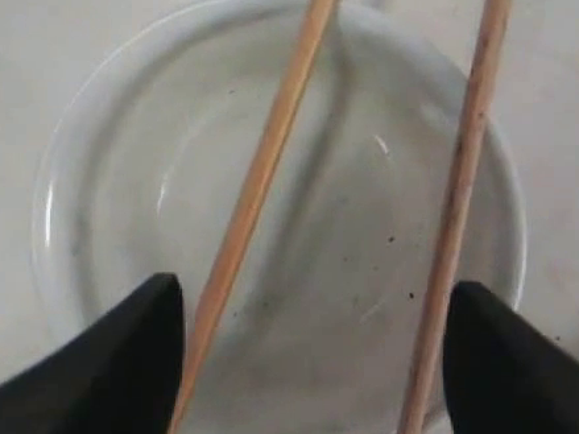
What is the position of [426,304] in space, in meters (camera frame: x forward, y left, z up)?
(0.201, -0.042, -0.026)

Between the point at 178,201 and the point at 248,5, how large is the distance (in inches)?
2.99

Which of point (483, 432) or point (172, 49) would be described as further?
point (172, 49)

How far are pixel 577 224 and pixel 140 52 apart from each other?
14.8 cm

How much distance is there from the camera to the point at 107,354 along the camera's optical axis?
88 millimetres

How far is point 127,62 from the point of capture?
168mm

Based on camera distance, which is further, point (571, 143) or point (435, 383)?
point (571, 143)

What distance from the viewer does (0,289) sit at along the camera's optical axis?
9.38 inches

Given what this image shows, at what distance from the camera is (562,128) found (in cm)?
20.9

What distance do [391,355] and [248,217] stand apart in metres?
0.063

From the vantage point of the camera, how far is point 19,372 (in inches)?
9.59

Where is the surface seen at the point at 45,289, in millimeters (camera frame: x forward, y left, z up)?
(178, 65, -19)

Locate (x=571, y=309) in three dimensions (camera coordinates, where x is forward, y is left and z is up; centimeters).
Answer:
(21.9, -9.4, -3.0)

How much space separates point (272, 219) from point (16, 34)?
0.354 feet

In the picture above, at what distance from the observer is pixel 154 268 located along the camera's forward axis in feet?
0.694

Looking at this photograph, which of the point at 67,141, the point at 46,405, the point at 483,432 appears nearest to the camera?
the point at 46,405

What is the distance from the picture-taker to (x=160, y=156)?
8.07 inches

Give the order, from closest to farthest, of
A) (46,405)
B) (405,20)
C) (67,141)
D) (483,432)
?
(46,405) → (483,432) → (67,141) → (405,20)

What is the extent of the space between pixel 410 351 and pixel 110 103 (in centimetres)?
11.2

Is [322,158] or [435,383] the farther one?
[322,158]

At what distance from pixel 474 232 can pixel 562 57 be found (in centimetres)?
7.1

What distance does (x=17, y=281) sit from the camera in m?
0.237

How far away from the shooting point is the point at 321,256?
21.8 centimetres
